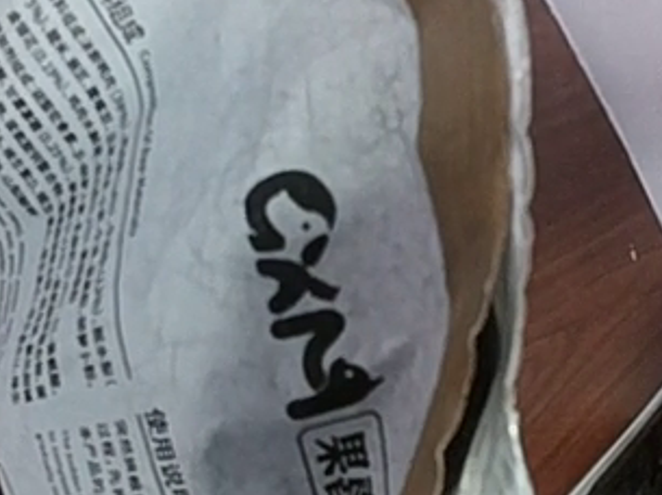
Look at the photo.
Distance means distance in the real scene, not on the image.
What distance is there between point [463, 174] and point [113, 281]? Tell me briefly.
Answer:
Roughly 71mm in a straight line.
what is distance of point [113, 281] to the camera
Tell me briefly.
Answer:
132mm from the camera.
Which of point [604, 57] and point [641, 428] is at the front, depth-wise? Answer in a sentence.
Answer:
Point [641, 428] is in front.
